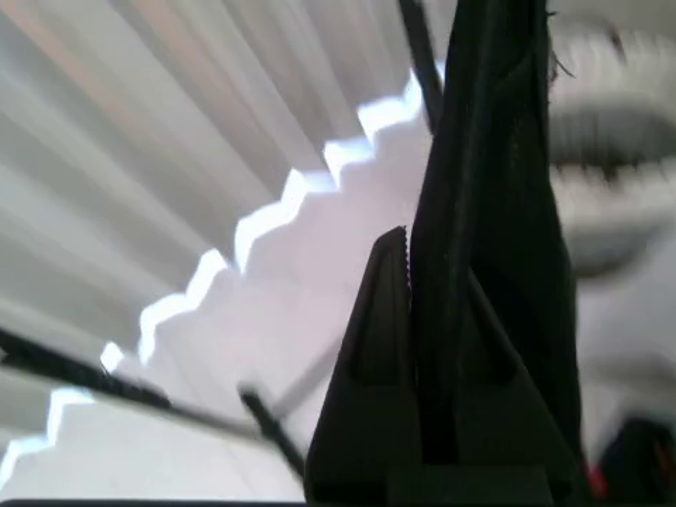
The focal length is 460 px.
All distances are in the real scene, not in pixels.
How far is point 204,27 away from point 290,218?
0.636 m

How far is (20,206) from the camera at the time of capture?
1.070m

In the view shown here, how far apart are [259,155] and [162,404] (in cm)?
80.3

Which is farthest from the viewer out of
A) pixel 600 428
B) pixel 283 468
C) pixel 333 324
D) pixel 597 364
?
pixel 333 324

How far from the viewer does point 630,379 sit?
0.946 meters

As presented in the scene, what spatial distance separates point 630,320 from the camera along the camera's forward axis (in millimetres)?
1005

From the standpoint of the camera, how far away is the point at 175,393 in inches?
53.29

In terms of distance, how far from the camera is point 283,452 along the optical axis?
44.06 inches

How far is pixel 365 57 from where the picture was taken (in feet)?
4.522

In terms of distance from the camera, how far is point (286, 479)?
3.658 feet

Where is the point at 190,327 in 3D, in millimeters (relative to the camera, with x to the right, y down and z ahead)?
(-454, 231, 1461)

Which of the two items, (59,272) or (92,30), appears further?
(59,272)

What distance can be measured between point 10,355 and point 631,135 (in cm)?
119.7

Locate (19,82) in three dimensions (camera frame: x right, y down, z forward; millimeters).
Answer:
(-623, -337, 941)

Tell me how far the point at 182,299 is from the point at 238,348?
0.274 meters

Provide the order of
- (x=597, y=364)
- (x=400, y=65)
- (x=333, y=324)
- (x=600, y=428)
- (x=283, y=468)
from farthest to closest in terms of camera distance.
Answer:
1. (x=400, y=65)
2. (x=333, y=324)
3. (x=283, y=468)
4. (x=597, y=364)
5. (x=600, y=428)

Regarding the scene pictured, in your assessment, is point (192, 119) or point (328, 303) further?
point (328, 303)

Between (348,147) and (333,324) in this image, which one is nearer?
(333,324)

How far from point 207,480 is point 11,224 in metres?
0.770

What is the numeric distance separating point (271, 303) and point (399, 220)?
0.463 m

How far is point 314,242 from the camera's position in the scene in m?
1.465

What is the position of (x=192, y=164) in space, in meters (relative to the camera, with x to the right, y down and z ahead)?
(-0.391, -0.242, 1.273)

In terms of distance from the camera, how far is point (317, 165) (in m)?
1.506
